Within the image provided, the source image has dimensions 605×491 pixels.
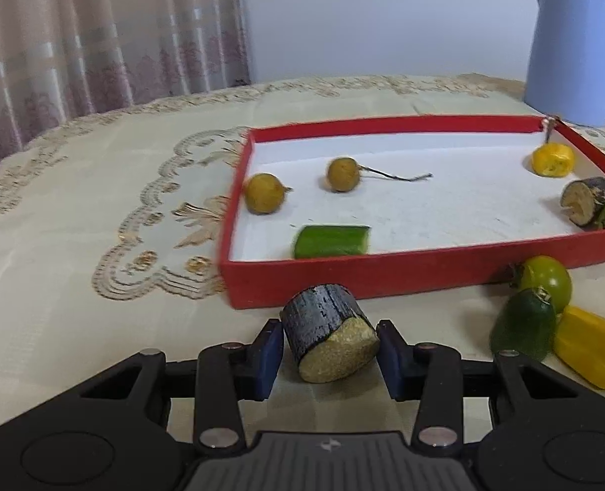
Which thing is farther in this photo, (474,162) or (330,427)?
(474,162)

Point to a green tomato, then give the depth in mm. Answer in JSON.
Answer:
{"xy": [544, 279], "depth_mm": 158}

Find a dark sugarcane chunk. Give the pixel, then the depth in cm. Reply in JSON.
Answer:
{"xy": [586, 201], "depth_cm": 21.5}

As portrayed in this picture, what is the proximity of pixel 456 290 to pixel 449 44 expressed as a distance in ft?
3.679

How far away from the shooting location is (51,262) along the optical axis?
0.256m

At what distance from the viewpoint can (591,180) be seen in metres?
0.217

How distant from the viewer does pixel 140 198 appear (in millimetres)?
322

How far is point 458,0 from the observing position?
90.1 centimetres

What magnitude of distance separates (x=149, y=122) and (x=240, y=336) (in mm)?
441

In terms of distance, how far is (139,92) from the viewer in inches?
35.70

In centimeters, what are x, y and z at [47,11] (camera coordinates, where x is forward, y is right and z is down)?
(58.4, -60.9, -53.4)

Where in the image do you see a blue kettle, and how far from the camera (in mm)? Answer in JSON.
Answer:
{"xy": [576, 52], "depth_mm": 369}

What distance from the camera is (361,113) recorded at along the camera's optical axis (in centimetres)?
44.4

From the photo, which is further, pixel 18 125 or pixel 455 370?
pixel 18 125

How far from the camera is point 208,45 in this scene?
1135mm

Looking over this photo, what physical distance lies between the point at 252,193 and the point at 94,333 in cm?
14.2

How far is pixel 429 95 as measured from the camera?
0.505 m

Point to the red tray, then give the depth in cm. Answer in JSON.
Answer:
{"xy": [382, 279], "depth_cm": 18.6}

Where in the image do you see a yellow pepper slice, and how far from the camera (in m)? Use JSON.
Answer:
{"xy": [596, 353], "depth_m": 0.131}

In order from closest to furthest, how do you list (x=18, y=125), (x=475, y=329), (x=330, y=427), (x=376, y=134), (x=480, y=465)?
(x=480, y=465) < (x=330, y=427) < (x=475, y=329) < (x=376, y=134) < (x=18, y=125)

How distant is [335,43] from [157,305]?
3.903 feet

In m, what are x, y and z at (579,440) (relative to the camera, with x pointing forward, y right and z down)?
(0.048, 0.051, 0.037)

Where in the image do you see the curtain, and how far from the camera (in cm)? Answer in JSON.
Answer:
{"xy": [59, 7], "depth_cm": 62.7}
